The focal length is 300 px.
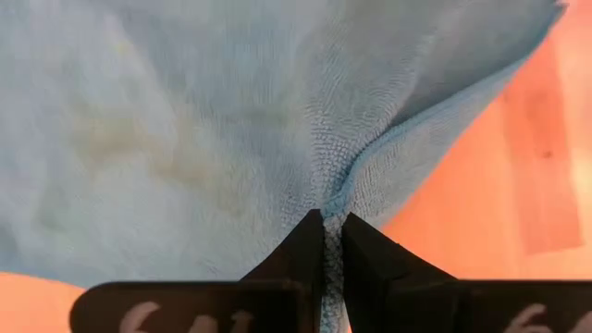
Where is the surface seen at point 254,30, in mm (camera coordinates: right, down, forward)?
(-25, -80, 171)

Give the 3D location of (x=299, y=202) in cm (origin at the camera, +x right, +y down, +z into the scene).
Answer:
(0.0, 1.8, 16.4)

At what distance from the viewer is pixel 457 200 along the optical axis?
0.18 metres

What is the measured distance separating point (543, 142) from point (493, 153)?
3.3cm

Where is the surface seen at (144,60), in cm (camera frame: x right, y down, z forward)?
(-8.6, -6.1, 16.6)

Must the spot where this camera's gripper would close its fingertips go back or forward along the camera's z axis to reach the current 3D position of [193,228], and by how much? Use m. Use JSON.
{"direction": "forward", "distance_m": 0.056}

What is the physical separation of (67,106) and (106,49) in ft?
0.13

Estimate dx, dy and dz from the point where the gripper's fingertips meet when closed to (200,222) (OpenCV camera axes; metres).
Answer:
(-0.065, 0.010, 0.057)

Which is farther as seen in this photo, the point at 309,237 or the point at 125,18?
the point at 125,18

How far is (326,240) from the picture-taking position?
0.10 metres

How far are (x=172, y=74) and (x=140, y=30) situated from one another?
1.19 inches

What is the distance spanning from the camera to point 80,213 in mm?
162

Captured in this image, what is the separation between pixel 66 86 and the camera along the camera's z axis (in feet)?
0.54

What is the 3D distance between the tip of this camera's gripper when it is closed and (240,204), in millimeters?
71

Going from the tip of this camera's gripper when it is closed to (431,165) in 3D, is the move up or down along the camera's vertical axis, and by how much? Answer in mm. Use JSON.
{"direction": "up", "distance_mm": 22}

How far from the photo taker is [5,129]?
16.2cm

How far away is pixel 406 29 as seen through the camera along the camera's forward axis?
174 mm

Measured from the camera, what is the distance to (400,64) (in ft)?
0.55

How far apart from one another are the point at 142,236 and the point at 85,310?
0.14m

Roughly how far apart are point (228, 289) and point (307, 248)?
40 mm

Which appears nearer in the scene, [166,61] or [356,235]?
[356,235]

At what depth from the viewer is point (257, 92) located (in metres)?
0.17

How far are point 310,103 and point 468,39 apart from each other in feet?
0.34

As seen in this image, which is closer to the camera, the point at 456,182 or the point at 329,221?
the point at 329,221

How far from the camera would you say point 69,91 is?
164 mm
